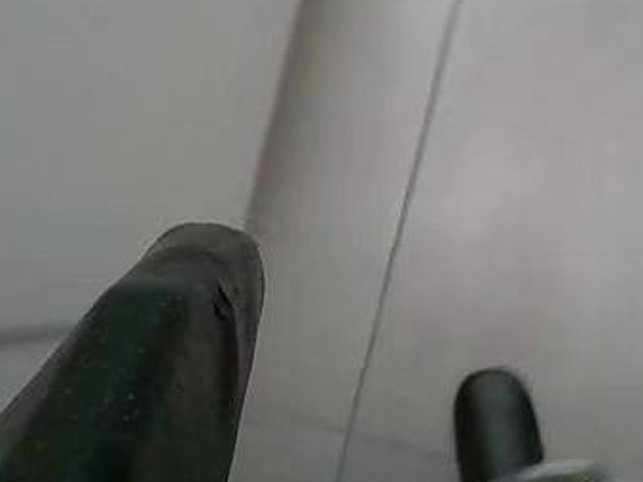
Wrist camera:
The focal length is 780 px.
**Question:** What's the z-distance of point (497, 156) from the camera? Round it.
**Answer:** 64 cm

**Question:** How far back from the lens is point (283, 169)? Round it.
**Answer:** 67 cm

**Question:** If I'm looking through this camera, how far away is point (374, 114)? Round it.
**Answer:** 66 cm

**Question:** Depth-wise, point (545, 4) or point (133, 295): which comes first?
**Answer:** point (133, 295)

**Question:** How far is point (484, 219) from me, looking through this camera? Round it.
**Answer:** 64 cm

